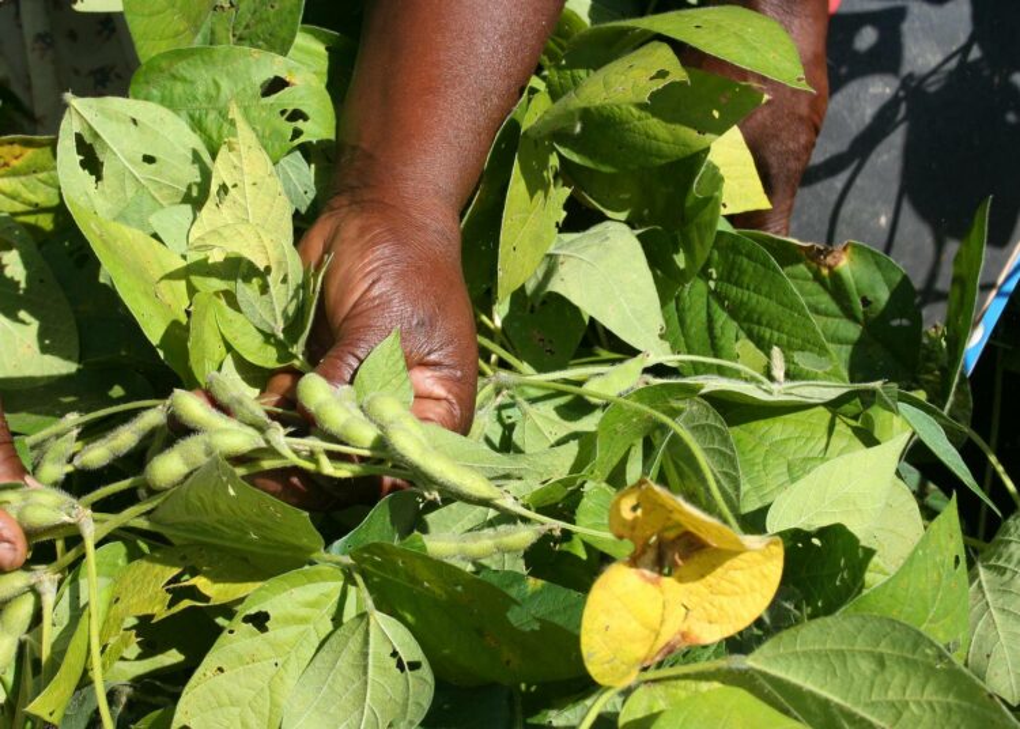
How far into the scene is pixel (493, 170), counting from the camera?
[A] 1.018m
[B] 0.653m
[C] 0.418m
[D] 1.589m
[B] 0.653m
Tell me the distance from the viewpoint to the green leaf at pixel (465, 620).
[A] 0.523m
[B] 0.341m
[A] 0.523m
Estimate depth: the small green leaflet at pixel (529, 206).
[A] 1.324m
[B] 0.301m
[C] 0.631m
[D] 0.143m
[C] 0.631m
